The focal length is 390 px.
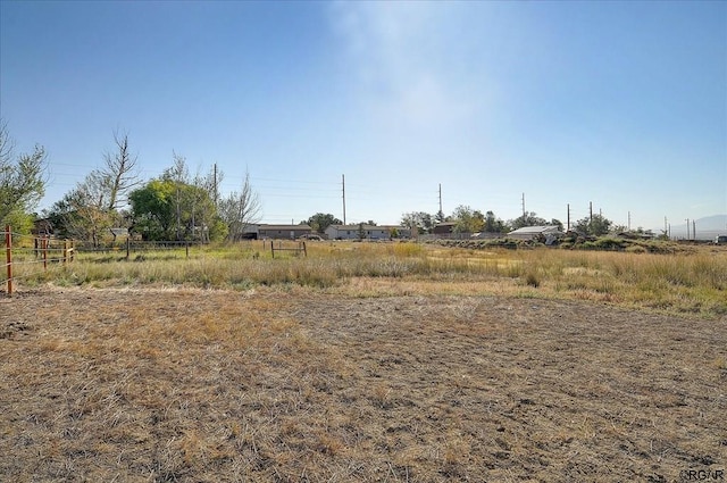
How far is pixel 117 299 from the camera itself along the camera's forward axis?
8.91 metres

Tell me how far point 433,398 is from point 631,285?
10.3m

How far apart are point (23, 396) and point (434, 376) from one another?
4031 mm

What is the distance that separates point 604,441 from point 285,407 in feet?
8.50

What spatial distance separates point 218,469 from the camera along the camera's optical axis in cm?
262

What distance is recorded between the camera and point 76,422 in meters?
3.21

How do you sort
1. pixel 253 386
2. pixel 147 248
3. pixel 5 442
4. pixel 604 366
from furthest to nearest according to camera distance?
pixel 147 248 → pixel 604 366 → pixel 253 386 → pixel 5 442

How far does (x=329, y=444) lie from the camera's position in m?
2.90

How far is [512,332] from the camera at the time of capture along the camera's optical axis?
640cm

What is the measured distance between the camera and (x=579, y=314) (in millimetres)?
8109

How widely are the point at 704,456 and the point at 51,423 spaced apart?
4.96 meters

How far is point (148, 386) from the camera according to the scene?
3.91 m

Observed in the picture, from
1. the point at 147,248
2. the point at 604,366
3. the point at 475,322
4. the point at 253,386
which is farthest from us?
the point at 147,248

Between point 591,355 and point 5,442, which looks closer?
point 5,442

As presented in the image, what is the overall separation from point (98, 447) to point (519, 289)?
36.5 feet

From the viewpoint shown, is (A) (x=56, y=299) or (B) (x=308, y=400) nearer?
(B) (x=308, y=400)

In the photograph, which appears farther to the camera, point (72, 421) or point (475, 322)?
point (475, 322)

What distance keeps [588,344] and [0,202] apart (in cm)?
2192

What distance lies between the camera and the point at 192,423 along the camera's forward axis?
323 centimetres

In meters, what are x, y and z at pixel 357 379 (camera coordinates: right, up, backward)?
(-0.07, -1.49, -4.26)

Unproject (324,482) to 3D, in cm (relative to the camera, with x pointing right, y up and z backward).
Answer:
(-25, -153, -250)

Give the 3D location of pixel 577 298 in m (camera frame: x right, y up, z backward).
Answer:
(5.54, -1.47, -10.20)

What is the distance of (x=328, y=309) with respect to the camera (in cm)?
835
